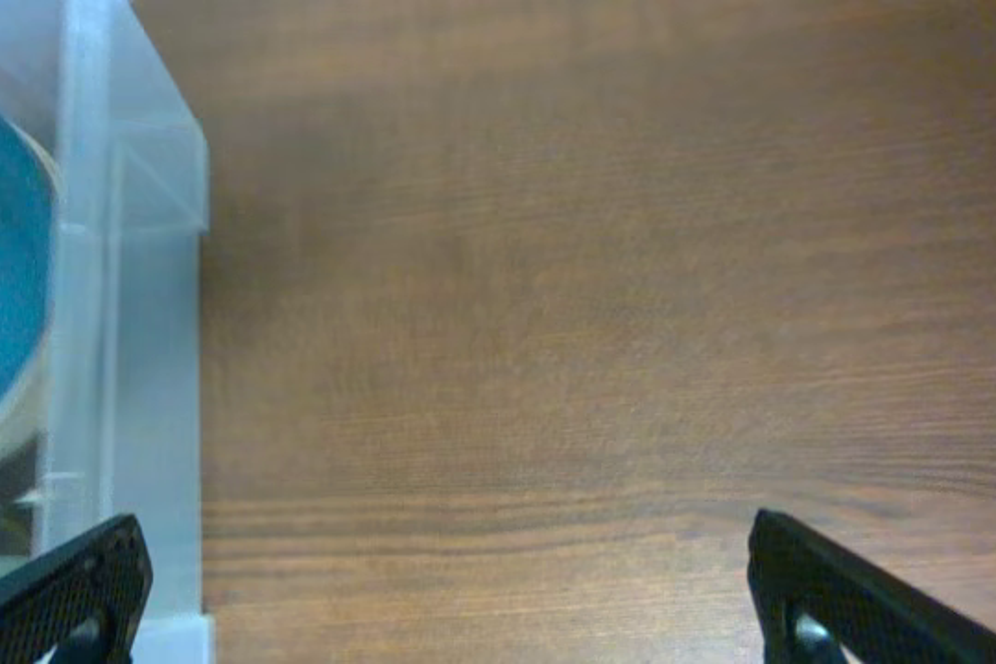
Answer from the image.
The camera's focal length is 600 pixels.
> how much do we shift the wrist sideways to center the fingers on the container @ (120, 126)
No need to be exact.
In the left-right direction, the container @ (120, 126) is displaced from the claw by 13 cm left.
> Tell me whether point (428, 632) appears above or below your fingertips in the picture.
In the picture, point (428, 632) is below the fingertips.
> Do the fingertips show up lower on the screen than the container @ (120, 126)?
Yes.
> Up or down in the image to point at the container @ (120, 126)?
For the fingers to point right at the container @ (120, 126), the wrist-cam view says move up.
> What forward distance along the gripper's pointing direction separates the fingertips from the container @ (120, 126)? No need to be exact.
The approach depth from the fingertips to the container @ (120, 126) is about 18 cm.
